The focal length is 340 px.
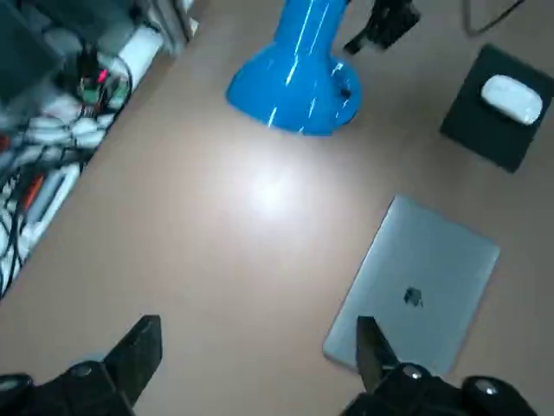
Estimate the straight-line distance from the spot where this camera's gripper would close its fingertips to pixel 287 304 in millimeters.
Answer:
434

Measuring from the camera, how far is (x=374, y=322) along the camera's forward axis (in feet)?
0.432

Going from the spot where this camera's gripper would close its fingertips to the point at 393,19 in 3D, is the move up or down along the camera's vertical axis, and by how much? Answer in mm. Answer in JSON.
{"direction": "up", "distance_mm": 305}

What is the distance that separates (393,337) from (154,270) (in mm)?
424

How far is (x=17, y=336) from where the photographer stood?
1.824ft

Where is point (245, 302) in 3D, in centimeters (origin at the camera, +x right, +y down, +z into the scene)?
(-5.7, 15.2, 57.4)

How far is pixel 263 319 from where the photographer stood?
572mm

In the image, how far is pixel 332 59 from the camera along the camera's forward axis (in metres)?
0.616

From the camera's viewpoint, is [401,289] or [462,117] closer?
[401,289]

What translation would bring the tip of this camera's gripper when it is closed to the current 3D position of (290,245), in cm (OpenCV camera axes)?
(2.9, 0.7, 43.1)

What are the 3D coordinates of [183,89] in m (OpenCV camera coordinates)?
(-0.174, -0.225, 0.611)

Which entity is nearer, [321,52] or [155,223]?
[321,52]

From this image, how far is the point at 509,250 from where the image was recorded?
598 mm

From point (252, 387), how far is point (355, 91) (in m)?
0.547

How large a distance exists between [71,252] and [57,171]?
14.5cm

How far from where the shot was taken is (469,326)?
0.581 m

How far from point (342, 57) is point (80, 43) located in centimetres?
47.4

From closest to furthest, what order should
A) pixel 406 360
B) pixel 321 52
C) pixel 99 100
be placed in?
pixel 321 52 → pixel 406 360 → pixel 99 100

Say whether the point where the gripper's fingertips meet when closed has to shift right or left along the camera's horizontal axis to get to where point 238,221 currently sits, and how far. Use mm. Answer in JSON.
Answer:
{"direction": "left", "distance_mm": 62}

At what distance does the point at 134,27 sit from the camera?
611mm

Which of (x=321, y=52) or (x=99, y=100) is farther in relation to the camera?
(x=99, y=100)

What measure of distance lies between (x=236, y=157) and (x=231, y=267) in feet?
0.637

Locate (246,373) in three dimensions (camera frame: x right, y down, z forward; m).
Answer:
(-0.054, 0.269, 0.561)

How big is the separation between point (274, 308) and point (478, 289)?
14.08 inches

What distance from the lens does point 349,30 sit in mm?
633

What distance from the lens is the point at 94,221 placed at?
0.580 metres

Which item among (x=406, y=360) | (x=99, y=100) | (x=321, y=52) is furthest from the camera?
(x=99, y=100)
